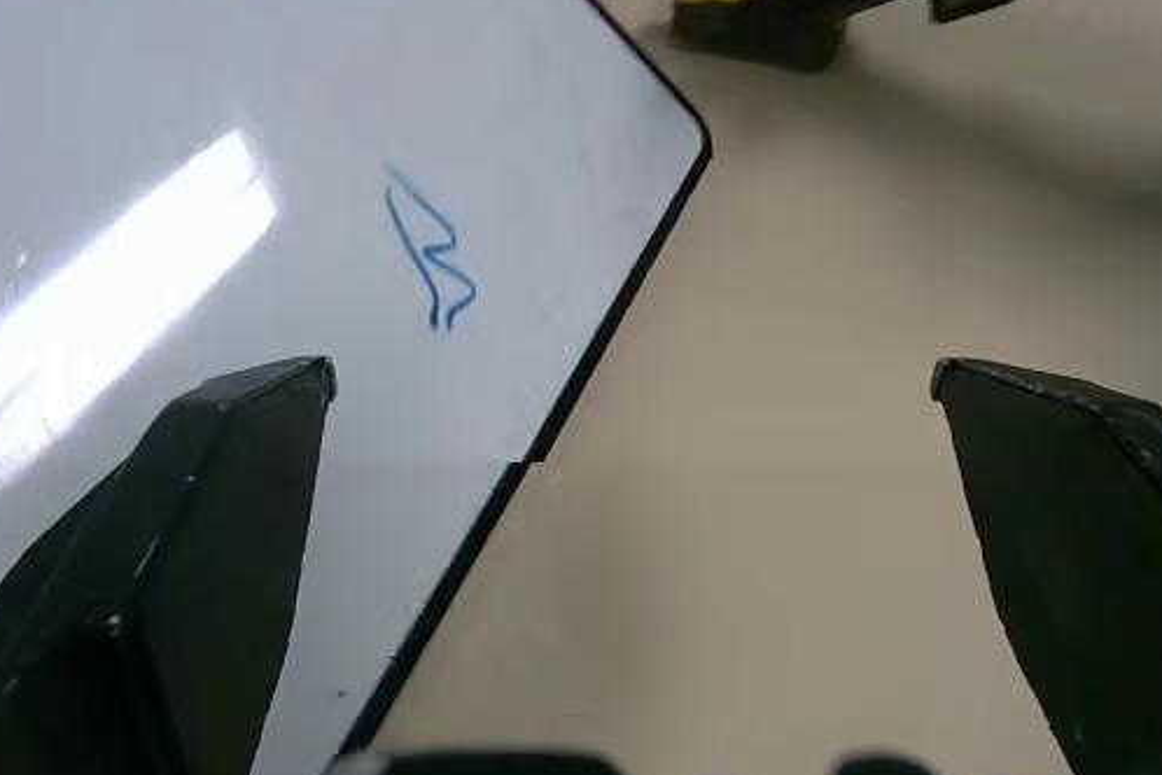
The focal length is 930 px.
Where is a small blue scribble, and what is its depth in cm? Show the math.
Position in the image: (425, 257)
Edge pixels: (406, 177), (456, 316)
Size in pixels = √((456 − 406)² + (316 − 177)²) = 148 px
Real size ≈ 3.5 cm
Depth = focal length × real size ÷ size in pixels = 930 × 3.5 ÷ 148 = 22.0 cm
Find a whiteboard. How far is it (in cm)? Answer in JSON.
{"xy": [206, 85], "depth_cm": 18.9}
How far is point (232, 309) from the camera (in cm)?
17.4
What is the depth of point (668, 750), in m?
0.18
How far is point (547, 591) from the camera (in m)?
0.19
